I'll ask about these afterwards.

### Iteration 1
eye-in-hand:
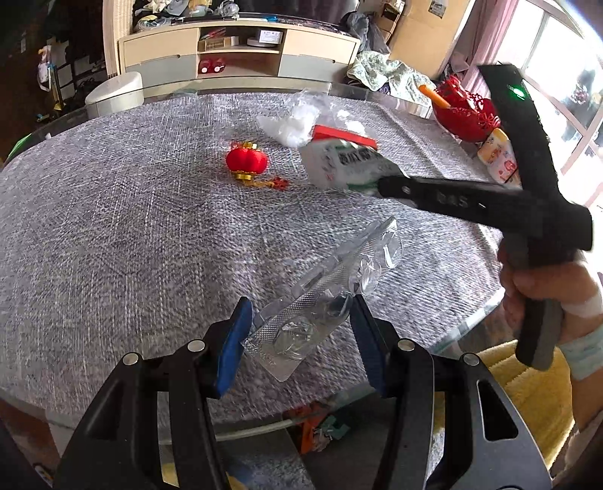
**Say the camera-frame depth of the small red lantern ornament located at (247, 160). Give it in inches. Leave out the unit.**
7.0

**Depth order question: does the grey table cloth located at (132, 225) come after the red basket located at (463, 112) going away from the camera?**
no

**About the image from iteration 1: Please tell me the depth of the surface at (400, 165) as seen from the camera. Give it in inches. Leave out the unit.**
10.8


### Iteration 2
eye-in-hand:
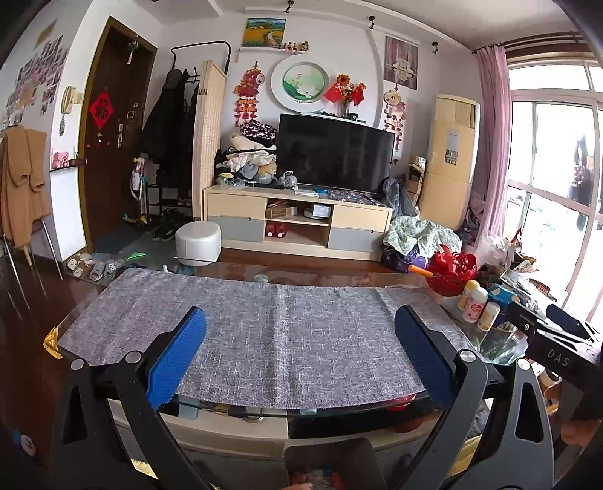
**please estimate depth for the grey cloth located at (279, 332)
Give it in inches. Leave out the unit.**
19.1

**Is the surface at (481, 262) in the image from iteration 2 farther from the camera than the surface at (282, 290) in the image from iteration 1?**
yes

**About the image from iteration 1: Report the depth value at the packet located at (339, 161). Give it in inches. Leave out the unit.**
7.7

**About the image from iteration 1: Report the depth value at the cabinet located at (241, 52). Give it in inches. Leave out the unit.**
43.0

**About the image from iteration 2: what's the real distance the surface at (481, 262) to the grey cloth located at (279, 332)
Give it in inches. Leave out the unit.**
31.5

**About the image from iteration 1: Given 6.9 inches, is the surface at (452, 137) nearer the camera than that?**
no

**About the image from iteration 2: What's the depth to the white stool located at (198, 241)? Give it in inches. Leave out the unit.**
51.9

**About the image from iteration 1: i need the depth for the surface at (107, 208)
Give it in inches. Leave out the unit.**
6.0

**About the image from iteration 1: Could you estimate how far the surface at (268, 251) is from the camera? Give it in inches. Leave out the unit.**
6.5

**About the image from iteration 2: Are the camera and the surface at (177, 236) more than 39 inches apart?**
yes

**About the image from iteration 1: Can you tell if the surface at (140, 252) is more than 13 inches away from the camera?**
no

